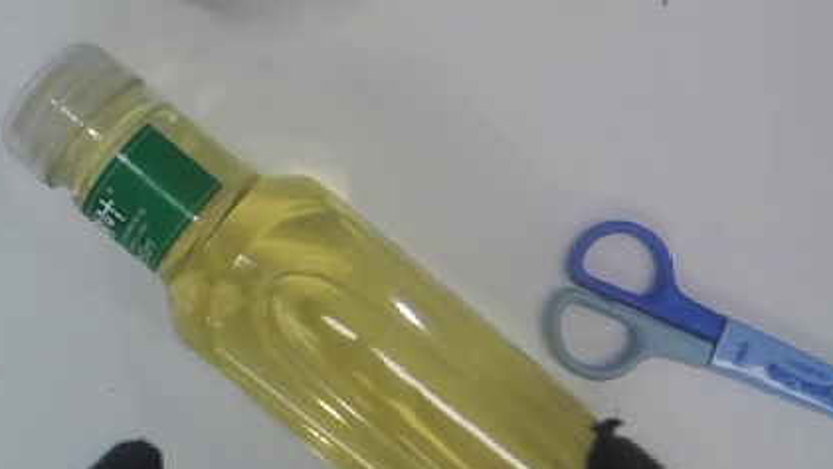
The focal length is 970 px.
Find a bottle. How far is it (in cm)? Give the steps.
Pixel: (331, 335)
Endpoints: (253, 399), (386, 242)
Size in the image = √((386 − 253)² + (399 − 242)²) = 206 px
True size ≈ 5.6 cm
Distance from the camera = focal length × true size / size in the image = 970 × 5.6 / 206 = 26.4 cm
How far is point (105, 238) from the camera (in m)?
0.31
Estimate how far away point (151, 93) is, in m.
0.28
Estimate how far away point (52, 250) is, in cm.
31.2
